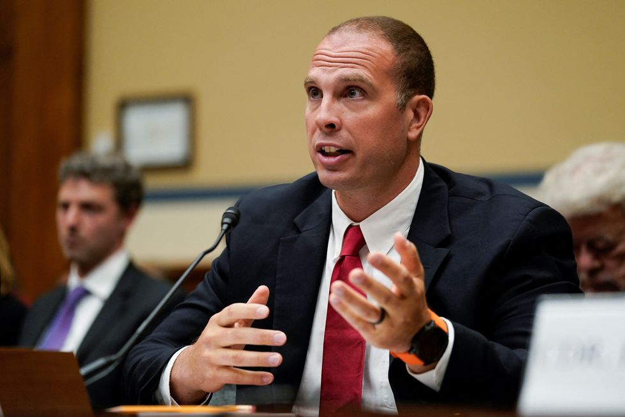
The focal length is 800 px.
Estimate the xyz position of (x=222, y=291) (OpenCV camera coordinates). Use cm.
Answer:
(-24, 22, 211)

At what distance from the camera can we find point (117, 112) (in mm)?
5160

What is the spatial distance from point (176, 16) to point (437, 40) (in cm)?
176

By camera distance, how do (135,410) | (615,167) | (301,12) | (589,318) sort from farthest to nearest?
(301,12) > (615,167) > (135,410) > (589,318)

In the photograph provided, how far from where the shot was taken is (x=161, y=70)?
5.07 m

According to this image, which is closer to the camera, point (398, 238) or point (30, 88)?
point (398, 238)

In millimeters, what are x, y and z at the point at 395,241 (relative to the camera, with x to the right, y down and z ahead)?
(148, 59, 1430)

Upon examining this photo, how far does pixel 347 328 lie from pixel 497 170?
7.98ft

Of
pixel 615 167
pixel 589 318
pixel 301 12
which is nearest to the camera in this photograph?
pixel 589 318

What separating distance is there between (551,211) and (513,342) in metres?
0.36

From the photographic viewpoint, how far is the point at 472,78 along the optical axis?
4.20m

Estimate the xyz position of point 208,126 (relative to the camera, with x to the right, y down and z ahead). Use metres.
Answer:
(-0.64, -0.51, 4.93)

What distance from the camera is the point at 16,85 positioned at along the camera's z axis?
546 cm

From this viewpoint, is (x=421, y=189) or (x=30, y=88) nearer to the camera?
(x=421, y=189)

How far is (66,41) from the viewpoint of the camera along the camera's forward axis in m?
5.32

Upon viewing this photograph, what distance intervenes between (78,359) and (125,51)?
266 centimetres

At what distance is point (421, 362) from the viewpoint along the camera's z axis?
1.54 m

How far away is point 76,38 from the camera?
5.30 m

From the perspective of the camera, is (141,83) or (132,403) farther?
(141,83)

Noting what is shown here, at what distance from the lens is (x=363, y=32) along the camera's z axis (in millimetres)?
2016

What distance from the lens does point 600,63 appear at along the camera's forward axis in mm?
3912

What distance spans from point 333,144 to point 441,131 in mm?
2393

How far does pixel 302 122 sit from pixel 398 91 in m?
2.68
